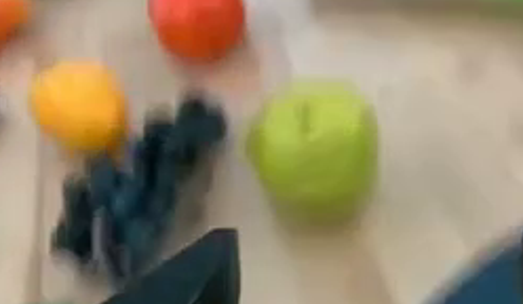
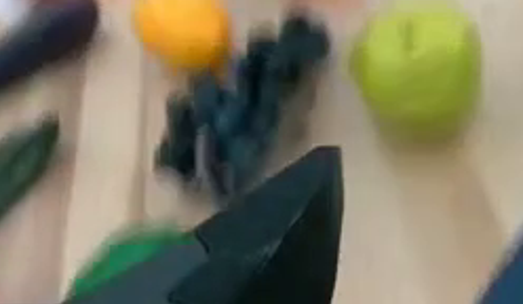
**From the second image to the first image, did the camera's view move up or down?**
up

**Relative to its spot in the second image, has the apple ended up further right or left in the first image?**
left

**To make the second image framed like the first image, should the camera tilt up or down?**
up

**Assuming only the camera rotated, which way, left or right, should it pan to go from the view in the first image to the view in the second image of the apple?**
left

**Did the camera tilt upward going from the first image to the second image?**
no

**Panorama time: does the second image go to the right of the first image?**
no

